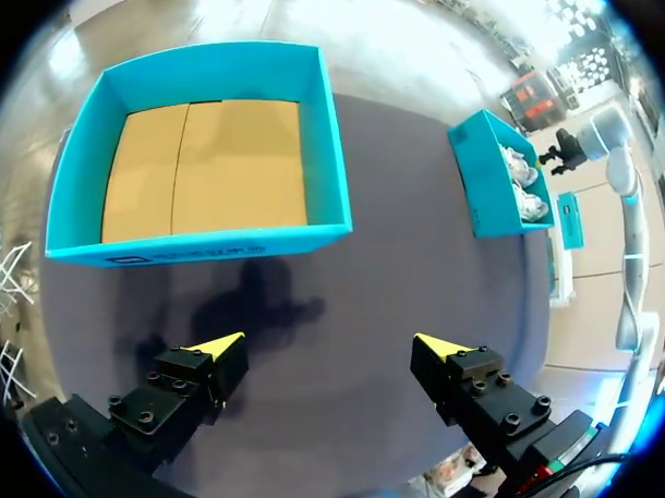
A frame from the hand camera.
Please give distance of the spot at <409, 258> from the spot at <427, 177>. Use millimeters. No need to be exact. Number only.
195
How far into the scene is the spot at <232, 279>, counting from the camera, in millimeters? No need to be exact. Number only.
307
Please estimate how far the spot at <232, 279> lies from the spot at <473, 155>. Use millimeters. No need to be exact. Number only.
582
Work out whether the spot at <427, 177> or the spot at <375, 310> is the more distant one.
spot at <427, 177>
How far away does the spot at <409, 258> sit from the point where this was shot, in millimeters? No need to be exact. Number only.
412
